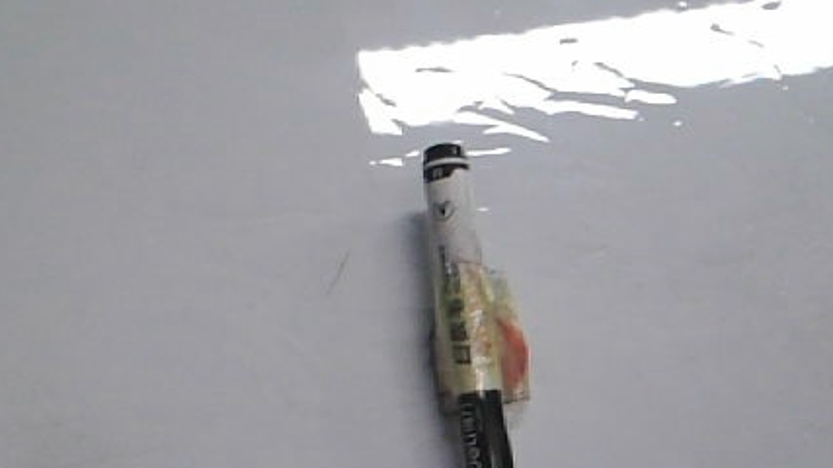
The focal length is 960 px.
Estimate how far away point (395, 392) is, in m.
0.314
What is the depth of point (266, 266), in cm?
31.8
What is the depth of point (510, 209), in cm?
32.9
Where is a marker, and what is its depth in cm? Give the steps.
Location: (469, 336)
Edges: (445, 364), (499, 358)
Size in pixels = sqrt((499 - 445)^2 + (364 - 358)^2) = 54 px
Actual size: about 1.7 cm
Depth = focal length * actual size / size in pixels = 960 * 1.7 / 54 = 30.2 cm
